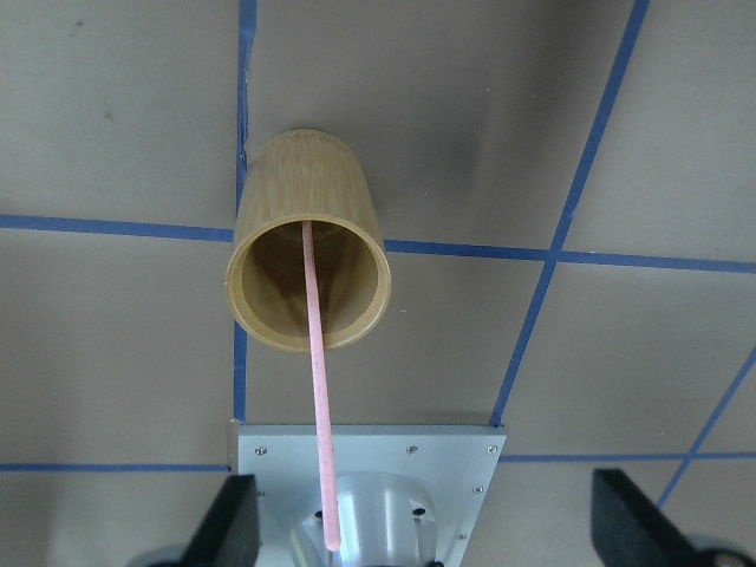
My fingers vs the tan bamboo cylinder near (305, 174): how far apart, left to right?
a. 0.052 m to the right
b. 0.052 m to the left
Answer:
b.
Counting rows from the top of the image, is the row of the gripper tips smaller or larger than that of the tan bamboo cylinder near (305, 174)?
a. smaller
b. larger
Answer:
b.
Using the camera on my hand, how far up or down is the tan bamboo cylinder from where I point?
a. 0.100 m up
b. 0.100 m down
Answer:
a.
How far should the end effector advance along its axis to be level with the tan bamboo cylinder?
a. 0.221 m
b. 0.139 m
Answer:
b.
